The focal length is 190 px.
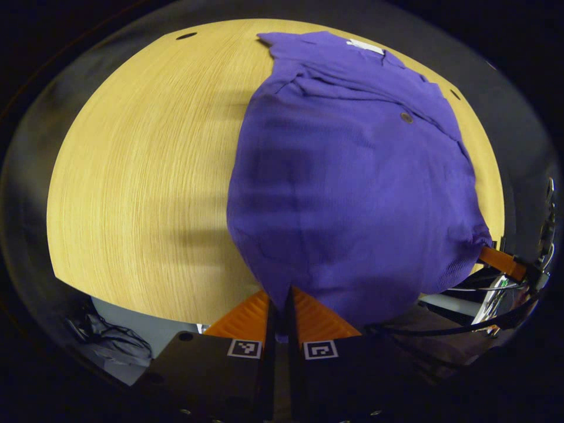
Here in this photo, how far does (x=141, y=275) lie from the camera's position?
0.154 m

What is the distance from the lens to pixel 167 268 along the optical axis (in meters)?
0.160

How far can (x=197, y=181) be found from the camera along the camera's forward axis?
0.175 meters

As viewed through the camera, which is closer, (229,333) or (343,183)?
(229,333)

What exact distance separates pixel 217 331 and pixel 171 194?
0.153 m

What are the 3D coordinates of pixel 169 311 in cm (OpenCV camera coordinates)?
(-12.5, 12.5, 15.2)

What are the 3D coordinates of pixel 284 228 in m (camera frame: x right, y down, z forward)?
(0.002, 0.018, 0.167)

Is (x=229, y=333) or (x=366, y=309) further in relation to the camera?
(x=366, y=309)

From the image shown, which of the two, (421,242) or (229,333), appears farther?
(421,242)

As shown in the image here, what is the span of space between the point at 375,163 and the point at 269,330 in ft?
0.646

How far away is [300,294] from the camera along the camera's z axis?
5.17 inches

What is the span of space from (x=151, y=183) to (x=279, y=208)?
0.145 metres

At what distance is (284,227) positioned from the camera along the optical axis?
167 mm

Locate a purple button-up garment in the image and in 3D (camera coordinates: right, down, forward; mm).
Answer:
[352, 176], at (70, -40, 175)

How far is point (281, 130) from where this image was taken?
0.180 m

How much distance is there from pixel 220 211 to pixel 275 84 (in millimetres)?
184

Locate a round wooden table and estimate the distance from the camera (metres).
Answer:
(140, 176), 0.168 metres

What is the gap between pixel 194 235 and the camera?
168 millimetres

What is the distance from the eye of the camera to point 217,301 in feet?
0.529
